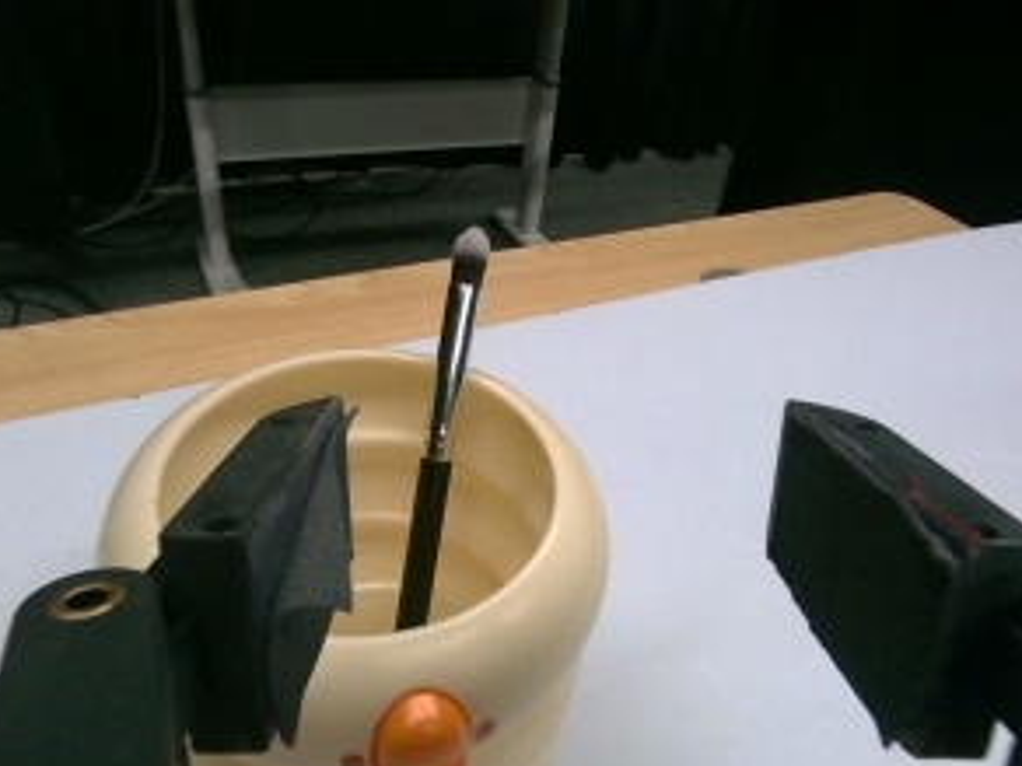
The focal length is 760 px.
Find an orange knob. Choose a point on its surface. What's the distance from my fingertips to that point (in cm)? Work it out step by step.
Where the fingertips would meet: at (555, 470), depth ≈ 11.4 cm
Orange knob: at (421, 739), depth ≈ 12.3 cm
Ahead = object depth - fingertip depth = 12.3 - 11.4 = 0.9 cm
Right of the fingertips ≈ -2.1 cm
Down from the fingertips ≈ 4.4 cm
Total distance = sqrt(ahead^2 + right^2 + down^2) = sqrt(0.9^2 + (-2.1)^2 + 4.4^2) = 5.0 cm
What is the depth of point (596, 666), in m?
0.24
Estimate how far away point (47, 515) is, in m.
0.26
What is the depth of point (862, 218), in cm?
56.9
